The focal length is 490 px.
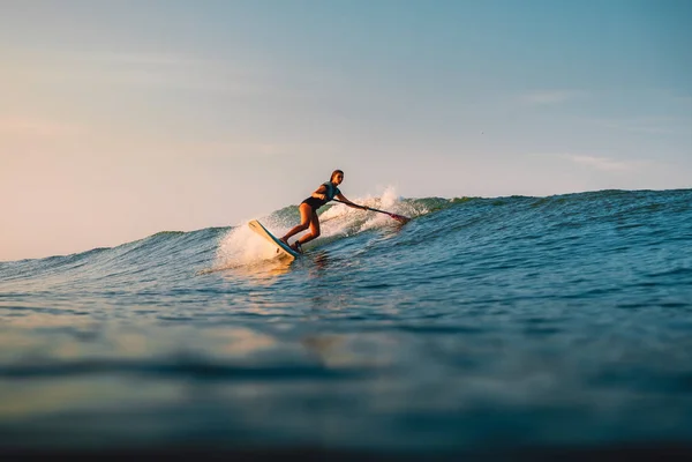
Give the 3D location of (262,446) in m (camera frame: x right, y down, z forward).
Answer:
(-0.29, 0.75, 1.71)

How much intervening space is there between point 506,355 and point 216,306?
3401 mm

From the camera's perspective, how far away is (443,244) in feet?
36.3

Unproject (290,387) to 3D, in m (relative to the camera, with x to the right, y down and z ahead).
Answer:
(-0.27, 0.75, 2.35)

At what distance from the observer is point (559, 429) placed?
6.12 ft

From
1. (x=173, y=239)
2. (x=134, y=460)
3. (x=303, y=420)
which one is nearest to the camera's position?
(x=134, y=460)

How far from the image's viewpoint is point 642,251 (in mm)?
7512

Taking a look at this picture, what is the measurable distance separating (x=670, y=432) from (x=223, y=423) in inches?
66.5

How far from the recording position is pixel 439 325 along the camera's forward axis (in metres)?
3.89

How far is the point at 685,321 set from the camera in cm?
371

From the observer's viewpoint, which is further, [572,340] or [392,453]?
[572,340]

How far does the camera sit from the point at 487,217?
1394 cm

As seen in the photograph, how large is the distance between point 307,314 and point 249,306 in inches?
37.0

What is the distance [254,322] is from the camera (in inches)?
166

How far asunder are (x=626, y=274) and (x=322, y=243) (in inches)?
391

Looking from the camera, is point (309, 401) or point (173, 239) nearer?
point (309, 401)

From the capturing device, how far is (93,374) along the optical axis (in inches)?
101

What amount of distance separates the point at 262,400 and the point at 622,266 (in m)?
5.88

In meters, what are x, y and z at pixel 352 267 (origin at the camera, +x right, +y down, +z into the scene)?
(0.12, 0.69, 9.27)

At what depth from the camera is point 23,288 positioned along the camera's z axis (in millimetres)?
12820

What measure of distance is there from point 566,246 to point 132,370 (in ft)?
25.5

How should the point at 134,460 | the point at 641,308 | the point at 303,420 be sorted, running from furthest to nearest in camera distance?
the point at 641,308 > the point at 303,420 > the point at 134,460

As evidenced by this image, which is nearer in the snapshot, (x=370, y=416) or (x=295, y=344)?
(x=370, y=416)
